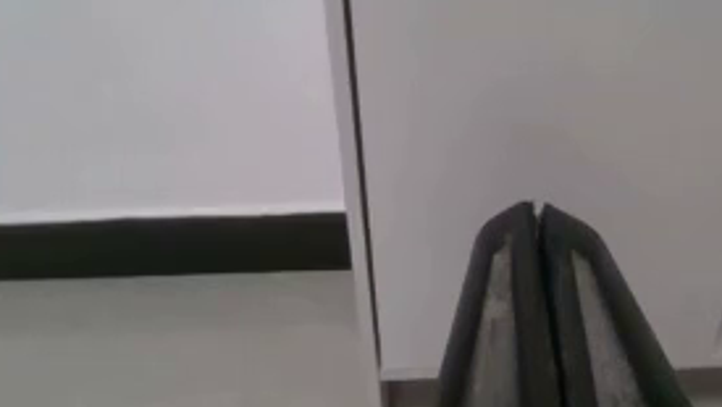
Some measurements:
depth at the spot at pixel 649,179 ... 50.7 cm.
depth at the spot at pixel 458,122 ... 47.7 cm.
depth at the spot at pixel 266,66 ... 79.0 cm.
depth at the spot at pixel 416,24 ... 44.0 cm.
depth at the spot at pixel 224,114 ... 82.4 cm.
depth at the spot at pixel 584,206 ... 51.8 cm.
